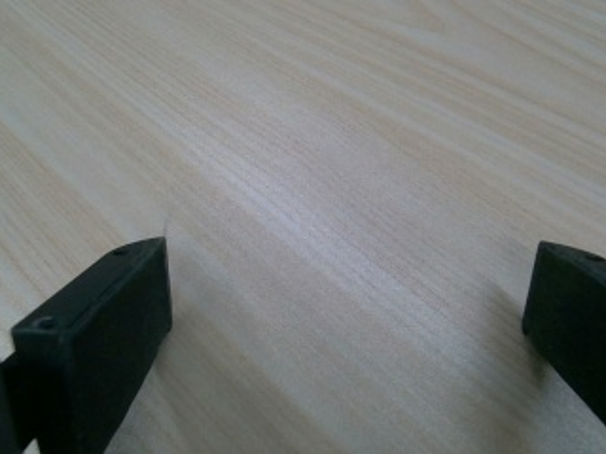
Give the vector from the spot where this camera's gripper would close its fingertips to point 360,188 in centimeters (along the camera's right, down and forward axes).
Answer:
(0.7, -1.8, 0.7)

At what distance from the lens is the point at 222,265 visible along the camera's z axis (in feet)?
0.355

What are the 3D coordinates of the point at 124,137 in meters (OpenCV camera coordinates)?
(-0.056, -0.028, 0.129)

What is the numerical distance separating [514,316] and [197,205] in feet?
0.289

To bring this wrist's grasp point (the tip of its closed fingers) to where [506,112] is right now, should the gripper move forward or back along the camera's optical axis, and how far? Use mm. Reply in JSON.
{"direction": "forward", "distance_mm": 20}

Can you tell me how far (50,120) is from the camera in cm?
13.2

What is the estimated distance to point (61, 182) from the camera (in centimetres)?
12.1

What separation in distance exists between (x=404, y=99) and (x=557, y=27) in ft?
0.237

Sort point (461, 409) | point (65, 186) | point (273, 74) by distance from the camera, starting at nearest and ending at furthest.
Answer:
point (461, 409) < point (65, 186) < point (273, 74)

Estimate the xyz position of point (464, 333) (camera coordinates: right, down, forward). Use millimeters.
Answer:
(39, 26, 99)

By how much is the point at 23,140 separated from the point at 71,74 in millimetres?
30

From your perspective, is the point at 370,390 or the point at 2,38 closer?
the point at 370,390

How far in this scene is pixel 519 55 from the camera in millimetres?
145

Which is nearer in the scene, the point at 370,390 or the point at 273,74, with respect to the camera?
the point at 370,390

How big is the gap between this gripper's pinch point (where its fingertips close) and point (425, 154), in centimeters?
4.2

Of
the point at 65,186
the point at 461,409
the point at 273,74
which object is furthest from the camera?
the point at 273,74

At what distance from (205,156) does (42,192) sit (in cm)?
4.8

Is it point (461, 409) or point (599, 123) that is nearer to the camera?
point (461, 409)

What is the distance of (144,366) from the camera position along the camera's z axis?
76 mm

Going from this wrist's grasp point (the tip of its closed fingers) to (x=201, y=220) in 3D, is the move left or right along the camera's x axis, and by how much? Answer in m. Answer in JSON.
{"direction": "left", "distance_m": 0.038}

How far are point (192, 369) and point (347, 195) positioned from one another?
0.061 meters

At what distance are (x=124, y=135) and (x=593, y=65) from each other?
16.2cm

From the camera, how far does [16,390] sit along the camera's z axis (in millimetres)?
55

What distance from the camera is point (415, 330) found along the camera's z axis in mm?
100

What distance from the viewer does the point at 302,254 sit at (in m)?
0.109

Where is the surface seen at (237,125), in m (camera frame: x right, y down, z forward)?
(-0.021, -0.032, 0.131)

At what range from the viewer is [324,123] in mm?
131
